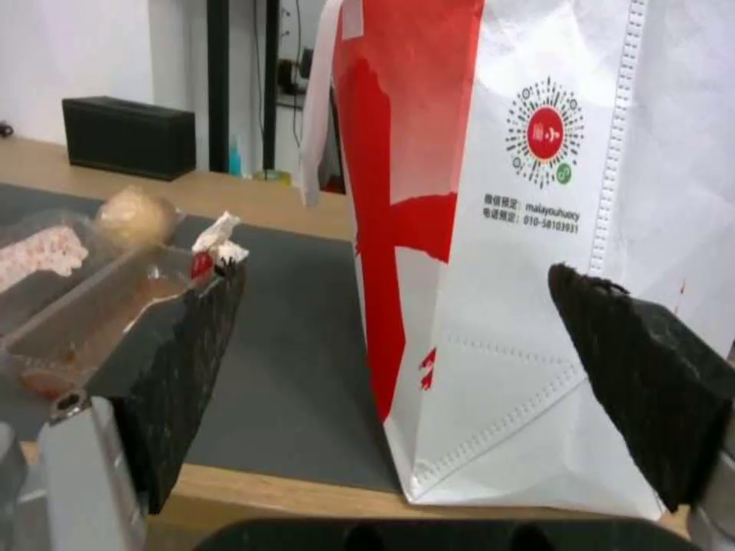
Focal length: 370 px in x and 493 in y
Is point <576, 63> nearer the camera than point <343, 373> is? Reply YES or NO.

YES.

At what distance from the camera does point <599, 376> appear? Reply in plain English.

Its depth is about 10 centimetres.

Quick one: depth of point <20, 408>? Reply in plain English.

About 27 centimetres.

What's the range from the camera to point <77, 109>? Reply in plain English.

I'd estimate 72 centimetres.

